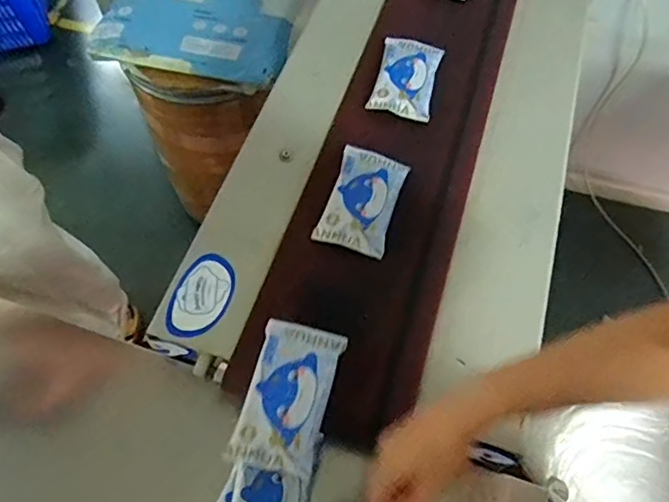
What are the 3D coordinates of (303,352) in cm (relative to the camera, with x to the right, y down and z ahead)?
(-3.2, 10.5, 57.2)

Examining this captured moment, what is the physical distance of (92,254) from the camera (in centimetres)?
111.2

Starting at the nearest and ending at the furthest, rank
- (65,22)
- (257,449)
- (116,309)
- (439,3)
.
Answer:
(257,449)
(439,3)
(116,309)
(65,22)

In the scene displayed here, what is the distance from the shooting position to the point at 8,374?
0.945 metres

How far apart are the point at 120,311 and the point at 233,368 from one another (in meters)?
0.768

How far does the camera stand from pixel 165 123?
4.070ft

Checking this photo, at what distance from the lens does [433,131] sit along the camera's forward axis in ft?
2.420

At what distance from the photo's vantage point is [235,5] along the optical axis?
1171 millimetres

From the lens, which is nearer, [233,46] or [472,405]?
[472,405]

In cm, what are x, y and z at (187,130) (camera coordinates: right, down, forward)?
(-33.2, -27.4, 124.4)

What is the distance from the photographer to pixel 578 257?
150.2cm

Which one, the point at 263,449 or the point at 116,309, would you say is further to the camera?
the point at 116,309

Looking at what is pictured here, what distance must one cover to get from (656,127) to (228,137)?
1150mm

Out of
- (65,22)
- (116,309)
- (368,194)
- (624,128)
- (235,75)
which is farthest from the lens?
(65,22)

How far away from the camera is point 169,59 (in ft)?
3.631

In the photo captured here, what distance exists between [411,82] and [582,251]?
39.10 inches

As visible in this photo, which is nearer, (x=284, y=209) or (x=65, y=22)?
(x=284, y=209)

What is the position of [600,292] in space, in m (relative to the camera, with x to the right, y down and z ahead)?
(0.727, 0.114, 1.461)

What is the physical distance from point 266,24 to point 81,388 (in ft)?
2.629

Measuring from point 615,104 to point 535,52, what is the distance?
71.5cm

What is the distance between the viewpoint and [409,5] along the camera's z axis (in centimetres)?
85.1

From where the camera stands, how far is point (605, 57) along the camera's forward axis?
1292mm

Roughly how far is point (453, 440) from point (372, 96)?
47.6 cm
